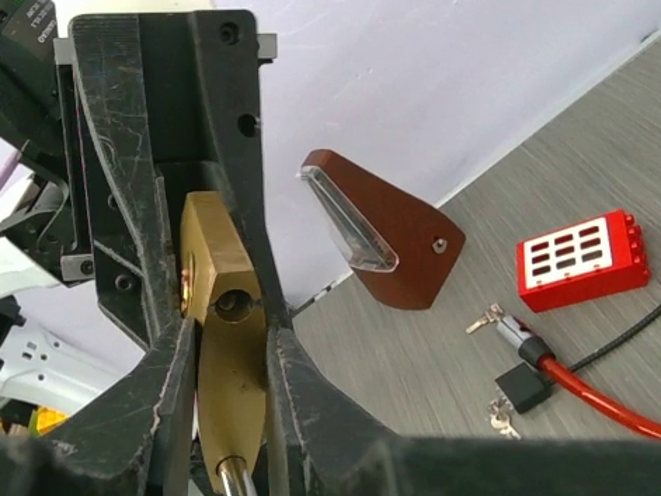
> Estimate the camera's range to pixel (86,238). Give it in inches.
8.7
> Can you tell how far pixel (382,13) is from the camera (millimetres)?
715
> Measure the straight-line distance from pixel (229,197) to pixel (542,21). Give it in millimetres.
686
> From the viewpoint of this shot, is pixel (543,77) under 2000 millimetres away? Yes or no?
Yes
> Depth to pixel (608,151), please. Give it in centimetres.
66.5
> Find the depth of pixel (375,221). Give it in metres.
0.646
